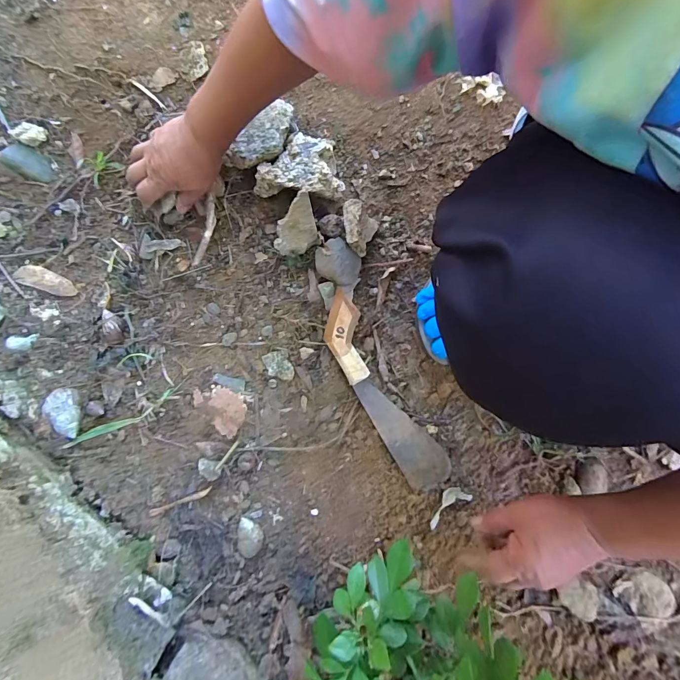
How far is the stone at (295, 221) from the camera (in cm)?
50.1
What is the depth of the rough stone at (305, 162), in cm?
51.1
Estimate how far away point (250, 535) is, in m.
0.446
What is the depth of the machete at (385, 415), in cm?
50.2
